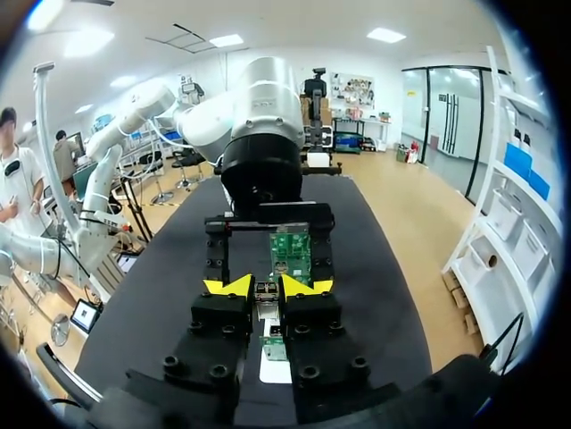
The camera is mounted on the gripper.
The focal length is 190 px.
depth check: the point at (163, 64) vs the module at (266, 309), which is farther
the point at (163, 64)

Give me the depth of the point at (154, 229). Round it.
6 ft

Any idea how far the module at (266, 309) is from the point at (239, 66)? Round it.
15 ft

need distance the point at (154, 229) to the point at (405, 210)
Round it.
9 ft

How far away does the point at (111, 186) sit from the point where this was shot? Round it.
3 ft

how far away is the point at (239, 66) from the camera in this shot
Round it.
11 ft

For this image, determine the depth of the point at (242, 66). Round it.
11 ft

